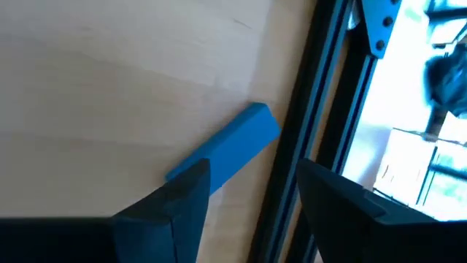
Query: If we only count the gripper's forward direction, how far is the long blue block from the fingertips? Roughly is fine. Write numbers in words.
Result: Seven centimetres.
